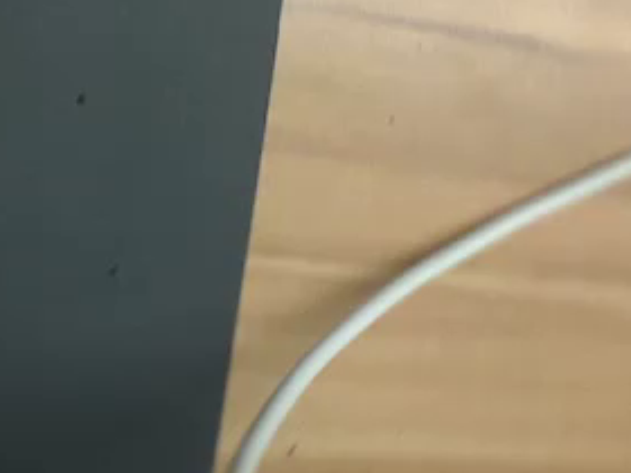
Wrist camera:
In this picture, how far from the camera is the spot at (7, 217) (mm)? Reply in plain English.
The depth is 243 millimeters.
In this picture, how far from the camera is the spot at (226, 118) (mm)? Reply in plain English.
The depth is 259 millimeters.
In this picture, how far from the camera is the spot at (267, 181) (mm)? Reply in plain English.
The depth is 265 millimeters.
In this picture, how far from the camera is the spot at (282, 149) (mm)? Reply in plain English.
The depth is 265 millimeters.
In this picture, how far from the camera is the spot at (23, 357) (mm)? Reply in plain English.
The depth is 248 millimeters.
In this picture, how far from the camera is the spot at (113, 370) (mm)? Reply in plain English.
The depth is 255 millimeters.
